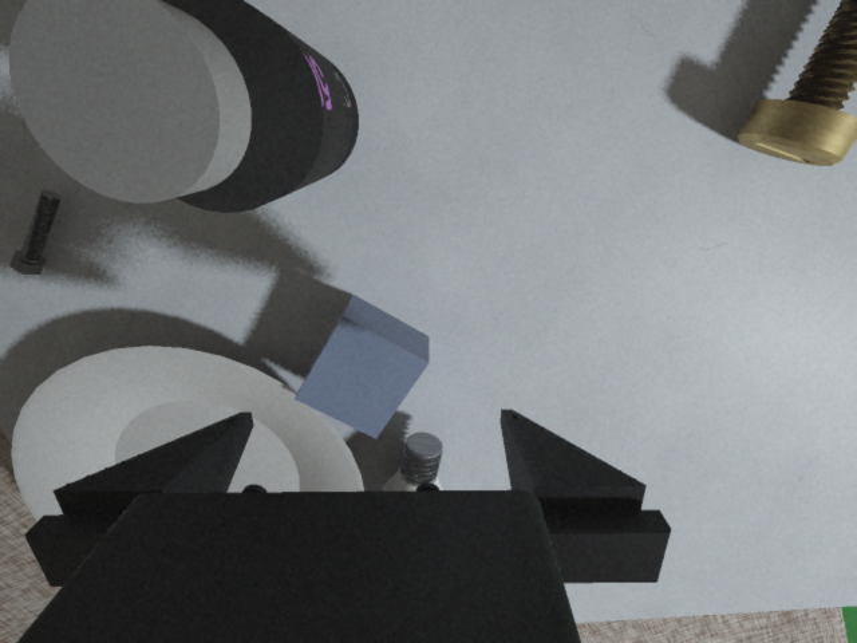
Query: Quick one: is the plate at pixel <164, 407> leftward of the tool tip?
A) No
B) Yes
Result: B)
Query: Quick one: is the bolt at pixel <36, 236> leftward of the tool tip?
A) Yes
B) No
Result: A)
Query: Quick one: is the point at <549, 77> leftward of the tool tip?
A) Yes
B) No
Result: B)
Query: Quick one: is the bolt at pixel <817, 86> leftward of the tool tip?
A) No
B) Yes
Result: A)
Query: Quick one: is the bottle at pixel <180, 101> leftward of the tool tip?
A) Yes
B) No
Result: A)
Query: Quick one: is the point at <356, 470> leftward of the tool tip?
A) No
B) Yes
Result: B)
